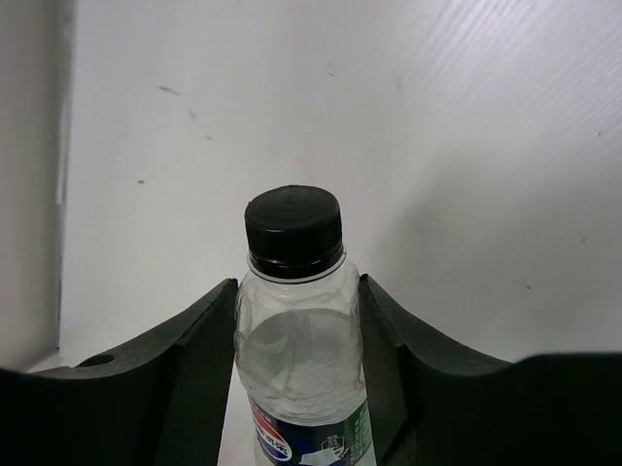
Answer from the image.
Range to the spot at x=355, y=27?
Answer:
198 millimeters
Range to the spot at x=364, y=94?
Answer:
209 millimeters
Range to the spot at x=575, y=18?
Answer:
149 millimeters
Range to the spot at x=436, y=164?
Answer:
202 millimeters
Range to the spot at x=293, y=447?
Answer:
134 millimeters
